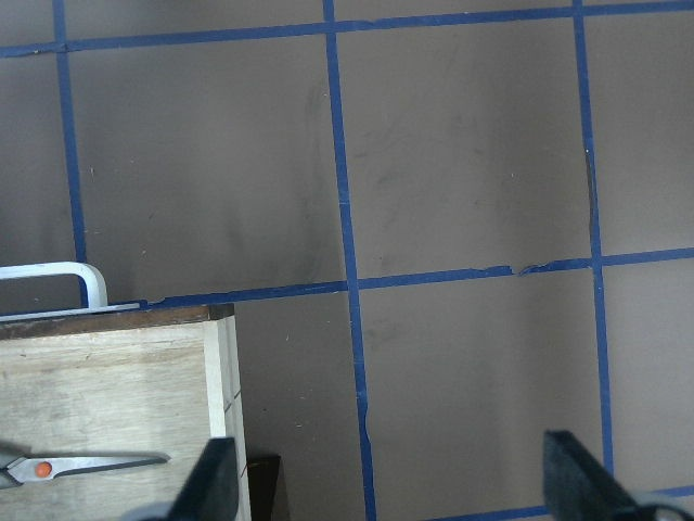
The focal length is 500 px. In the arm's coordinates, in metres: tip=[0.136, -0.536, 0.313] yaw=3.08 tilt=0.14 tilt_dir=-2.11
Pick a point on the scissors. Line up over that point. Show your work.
Scissors: pixel (20, 469)
Going straight down, the gripper lands at: (343, 331)
Error right in the image ≈ -0.227 m
Error up in the image ≈ -0.073 m
Image right, in the arm's axes = (cos(yaw), sin(yaw)) = (cos(3.08), sin(3.08)) = (-0.998, 0.062)
Image up, in the arm's axes = (-sin(yaw), cos(yaw)) = (-0.062, -0.998)
Move = error right × image right + error up × image up = -0.227 × (-0.998, 0.062) + (-0.073) × (-0.062, -0.998) = (0.231, 0.059) m
Target = tip + move = (0.136, -0.536) + (0.231, 0.059) = (0.367, -0.477) m
Length of the move = √(0.231² + 0.059²) = 0.238 m
Lined up before moving (within 0.02 m)? 0.238 ≥ 0.02, so no
